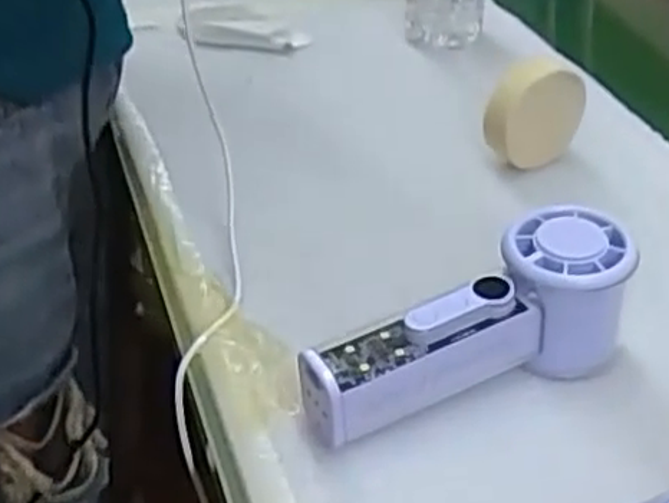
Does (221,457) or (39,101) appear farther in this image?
(39,101)

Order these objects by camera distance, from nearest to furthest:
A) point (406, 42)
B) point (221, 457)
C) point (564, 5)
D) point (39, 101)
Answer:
1. point (221, 457)
2. point (39, 101)
3. point (406, 42)
4. point (564, 5)

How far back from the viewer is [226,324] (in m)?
0.44

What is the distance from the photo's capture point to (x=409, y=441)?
0.38 meters

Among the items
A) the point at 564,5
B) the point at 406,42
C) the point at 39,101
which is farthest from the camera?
the point at 564,5

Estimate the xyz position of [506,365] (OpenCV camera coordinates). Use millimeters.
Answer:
(74, 49, 403)

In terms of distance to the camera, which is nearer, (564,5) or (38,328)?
(38,328)

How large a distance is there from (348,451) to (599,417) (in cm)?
11.5

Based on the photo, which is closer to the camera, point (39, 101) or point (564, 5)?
point (39, 101)

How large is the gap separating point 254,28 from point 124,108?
0.14m

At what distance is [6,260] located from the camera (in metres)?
0.51

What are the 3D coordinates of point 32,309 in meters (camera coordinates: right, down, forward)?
(-0.160, 0.031, 0.531)

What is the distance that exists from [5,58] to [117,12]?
104 millimetres

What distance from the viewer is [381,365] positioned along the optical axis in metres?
0.37

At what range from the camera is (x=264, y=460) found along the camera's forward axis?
0.38 m

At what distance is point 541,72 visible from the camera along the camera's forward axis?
1.718 feet

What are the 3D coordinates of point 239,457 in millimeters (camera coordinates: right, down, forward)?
(-37, 81, 382)

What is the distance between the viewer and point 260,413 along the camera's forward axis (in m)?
0.40

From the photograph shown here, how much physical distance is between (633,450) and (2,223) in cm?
32.6

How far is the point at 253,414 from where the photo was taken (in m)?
0.40

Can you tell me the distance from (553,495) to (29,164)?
12.35 inches

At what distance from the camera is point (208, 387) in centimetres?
41.9
